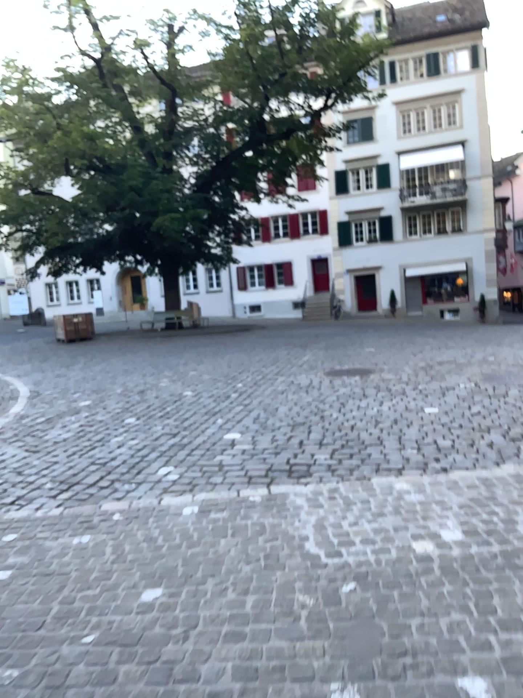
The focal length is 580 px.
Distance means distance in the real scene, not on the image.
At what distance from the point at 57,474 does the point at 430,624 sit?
329cm

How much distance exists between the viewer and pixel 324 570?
109 inches

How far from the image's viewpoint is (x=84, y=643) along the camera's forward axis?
2299 mm

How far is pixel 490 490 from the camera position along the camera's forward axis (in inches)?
144

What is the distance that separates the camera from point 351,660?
6.91ft

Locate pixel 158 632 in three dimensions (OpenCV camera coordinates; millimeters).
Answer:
(-410, 1166, 2342)

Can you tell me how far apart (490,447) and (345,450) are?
3.51 feet

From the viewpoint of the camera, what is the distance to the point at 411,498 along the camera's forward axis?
12.0ft

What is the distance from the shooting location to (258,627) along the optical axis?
2338 millimetres

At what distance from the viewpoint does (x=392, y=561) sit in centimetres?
283

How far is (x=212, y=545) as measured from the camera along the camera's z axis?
10.3ft

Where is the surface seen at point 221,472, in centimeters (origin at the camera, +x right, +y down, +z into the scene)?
(-30, 100, 447)

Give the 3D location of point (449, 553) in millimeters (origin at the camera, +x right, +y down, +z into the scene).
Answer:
(930, 1042, 2873)

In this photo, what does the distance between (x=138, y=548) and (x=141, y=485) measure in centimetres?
115

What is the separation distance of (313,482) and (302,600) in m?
1.61

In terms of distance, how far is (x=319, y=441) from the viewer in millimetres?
4887
